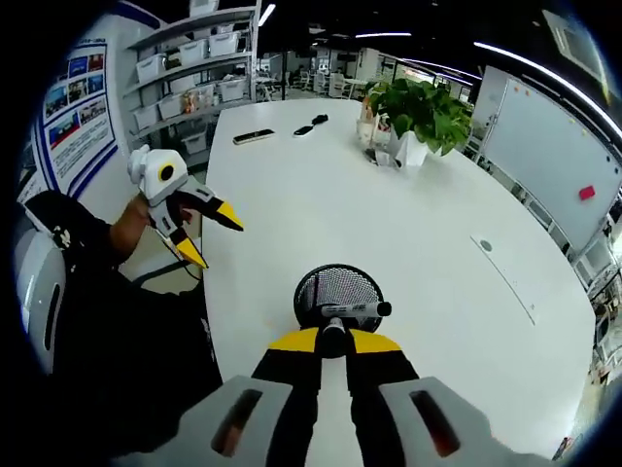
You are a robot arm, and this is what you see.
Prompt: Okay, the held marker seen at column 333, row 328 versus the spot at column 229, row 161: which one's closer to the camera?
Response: held marker seen at column 333, row 328

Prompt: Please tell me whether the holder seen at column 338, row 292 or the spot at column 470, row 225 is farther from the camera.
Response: spot at column 470, row 225

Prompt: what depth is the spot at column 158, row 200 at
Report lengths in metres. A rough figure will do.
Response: 0.22

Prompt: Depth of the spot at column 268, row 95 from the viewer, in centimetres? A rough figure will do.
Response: 369

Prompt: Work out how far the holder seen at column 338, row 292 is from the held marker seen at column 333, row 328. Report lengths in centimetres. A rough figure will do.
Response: 11

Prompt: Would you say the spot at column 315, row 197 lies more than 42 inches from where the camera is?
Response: No.

